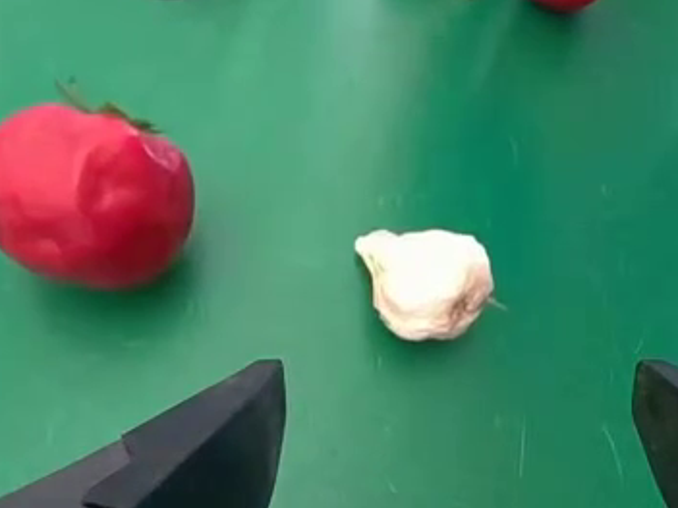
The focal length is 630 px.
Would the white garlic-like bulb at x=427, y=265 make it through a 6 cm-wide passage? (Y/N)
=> Y.
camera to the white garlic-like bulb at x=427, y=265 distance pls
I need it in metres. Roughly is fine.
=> 0.23 m or so.
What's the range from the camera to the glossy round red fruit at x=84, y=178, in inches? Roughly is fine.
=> The camera is 8 in from the glossy round red fruit at x=84, y=178.
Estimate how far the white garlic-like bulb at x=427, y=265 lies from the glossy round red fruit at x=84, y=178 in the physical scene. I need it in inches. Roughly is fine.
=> About 5 in.
